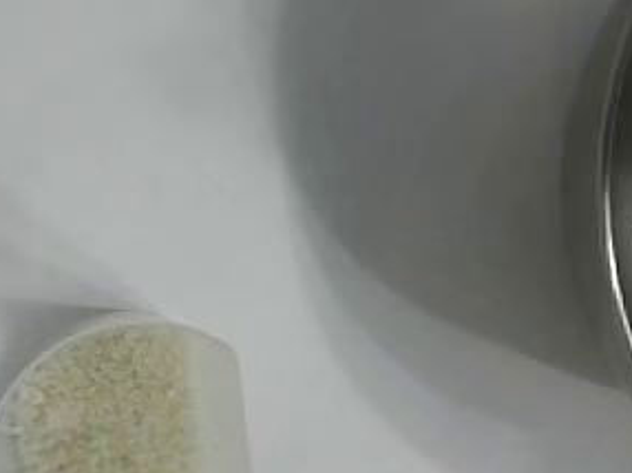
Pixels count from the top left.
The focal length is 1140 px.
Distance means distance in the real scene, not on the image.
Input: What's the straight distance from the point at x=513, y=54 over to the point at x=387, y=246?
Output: approximately 7.5cm
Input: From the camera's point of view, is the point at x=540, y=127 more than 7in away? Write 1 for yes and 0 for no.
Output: 1
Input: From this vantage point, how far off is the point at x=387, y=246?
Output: approximately 35.7cm
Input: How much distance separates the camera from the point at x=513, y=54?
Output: approximately 36.8cm
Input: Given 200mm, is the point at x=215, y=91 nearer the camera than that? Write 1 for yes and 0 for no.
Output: 0
